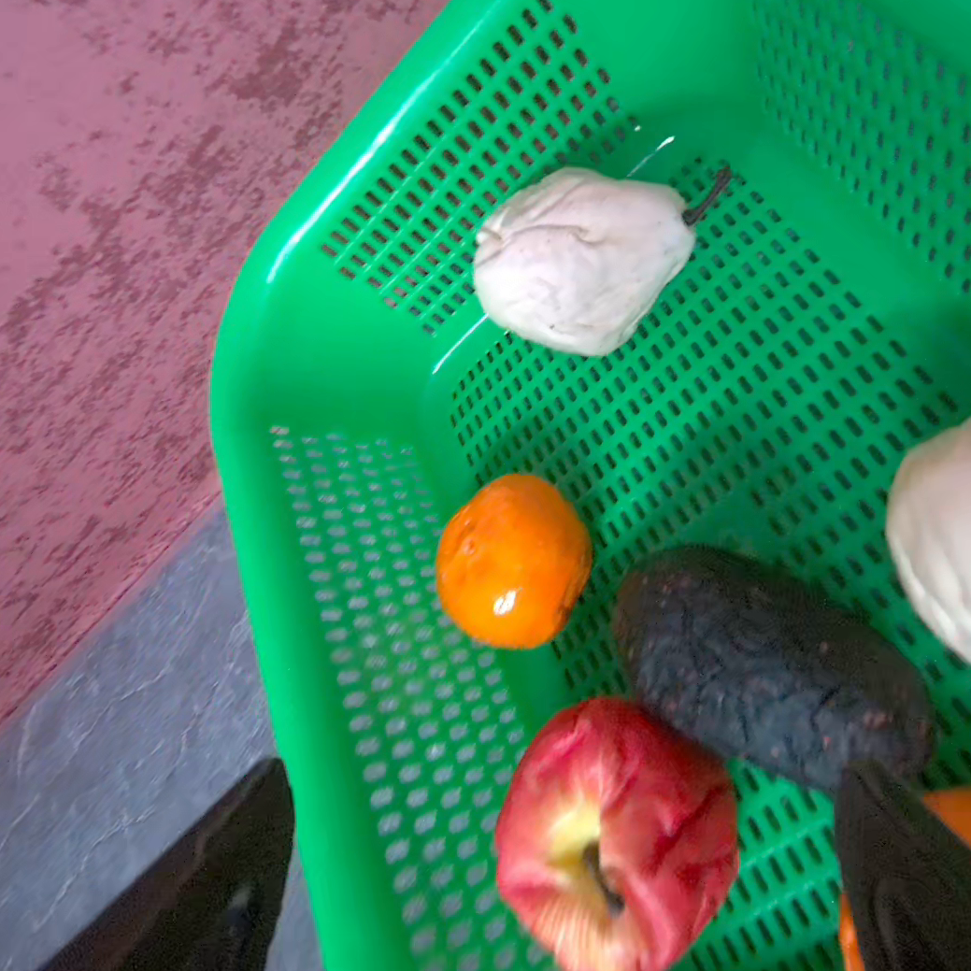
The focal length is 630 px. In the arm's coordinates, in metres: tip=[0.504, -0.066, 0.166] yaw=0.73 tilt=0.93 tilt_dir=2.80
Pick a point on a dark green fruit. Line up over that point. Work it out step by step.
Dark green fruit: pixel (755, 665)
Going straight down, the gripper lands at: (734, 735)
Error right in the image ≈ 0.008 m
Error up in the image ≈ 0.017 m
Image right, in the arm's axes = (cos(yaw), sin(yaw)) = (cos(0.73), sin(0.73)) = (0.745, 0.667)
Image up, in the arm's axes = (-sin(yaw), cos(yaw)) = (-0.667, 0.745)
Move = error right × image right + error up × image up = 0.008 × (0.745, 0.667) + 0.017 × (-0.667, 0.745) = (-0.005, 0.018) m
New position = tip + move = (0.504, -0.066) + (-0.005, 0.018) = (0.499, -0.048) m
Length of the move = √((-0.005)² + 0.018²) = 0.019 m
Lined up already (within 0.02 m)? 0.019 < 0.02, so yes
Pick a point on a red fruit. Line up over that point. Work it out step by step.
Red fruit: pixel (618, 824)
Going straight down, the gripper lands at: (734, 735)
Error right in the image ≈ -0.029 m
Error up in the image ≈ -0.020 m
Image right, in the arm's axes = (cos(yaw), sin(yaw)) = (cos(0.73), sin(0.73)) = (0.745, 0.667)
Image up, in the arm's axes = (-sin(yaw), cos(yaw)) = (-0.667, 0.745)
Move = error right × image right + error up × image up = -0.029 × (0.745, 0.667) + (-0.020) × (-0.667, 0.745) = (-0.008, -0.034) m
New position = tip + move = (0.504, -0.066) + (-0.008, -0.034) = (0.496, -0.100) m
Length of the move = √((-0.008)² + (-0.034)²) = 0.035 m
Lined up already (within 0.02 m)? 0.035 ≥ 0.02, so no
